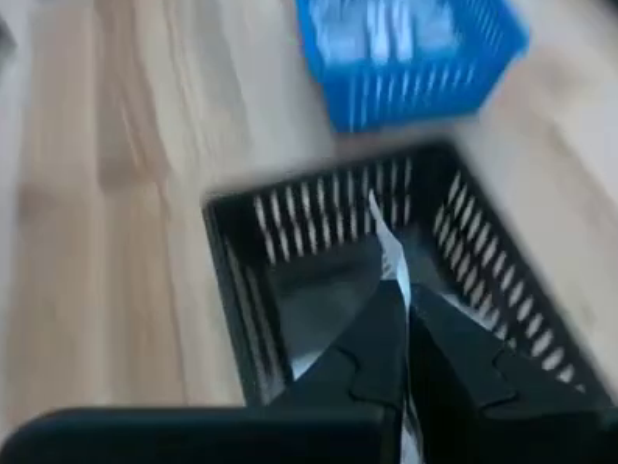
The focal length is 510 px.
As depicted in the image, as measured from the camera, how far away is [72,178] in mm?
295

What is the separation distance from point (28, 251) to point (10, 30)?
0.194 m

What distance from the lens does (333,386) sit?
0.207 ft

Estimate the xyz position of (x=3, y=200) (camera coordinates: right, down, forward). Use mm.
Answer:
(-166, -18, 291)

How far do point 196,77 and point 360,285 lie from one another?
18.3cm

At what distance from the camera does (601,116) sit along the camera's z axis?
0.291m

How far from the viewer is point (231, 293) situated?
19.5 cm

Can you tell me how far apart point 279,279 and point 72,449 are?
207 mm

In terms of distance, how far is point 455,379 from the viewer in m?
0.067

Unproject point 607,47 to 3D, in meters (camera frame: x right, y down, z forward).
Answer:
(0.205, -0.126, 0.323)

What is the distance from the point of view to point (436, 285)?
239mm

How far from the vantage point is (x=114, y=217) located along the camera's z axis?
0.916 feet

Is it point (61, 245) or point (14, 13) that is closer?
point (61, 245)

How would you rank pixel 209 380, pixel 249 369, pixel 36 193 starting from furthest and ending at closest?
pixel 36 193 → pixel 209 380 → pixel 249 369

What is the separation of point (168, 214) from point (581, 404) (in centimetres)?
24.8

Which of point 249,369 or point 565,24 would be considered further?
point 565,24

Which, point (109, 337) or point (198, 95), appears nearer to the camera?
point (109, 337)

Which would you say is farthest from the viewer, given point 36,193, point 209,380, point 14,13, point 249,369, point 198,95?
point 14,13

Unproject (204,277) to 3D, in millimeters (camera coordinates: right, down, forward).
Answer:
(-51, 22, 256)

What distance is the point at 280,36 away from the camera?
35.0 cm

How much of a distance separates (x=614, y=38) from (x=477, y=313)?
0.797 feet

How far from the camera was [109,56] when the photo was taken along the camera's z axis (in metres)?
0.349

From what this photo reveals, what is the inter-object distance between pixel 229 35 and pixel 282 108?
82 mm
